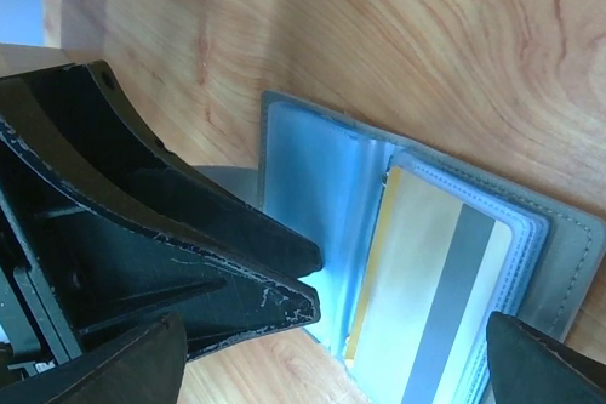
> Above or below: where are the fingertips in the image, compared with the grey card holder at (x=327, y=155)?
Below.
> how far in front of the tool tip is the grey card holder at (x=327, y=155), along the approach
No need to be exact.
Approximately 8 centimeters.
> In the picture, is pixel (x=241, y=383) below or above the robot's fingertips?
Below.
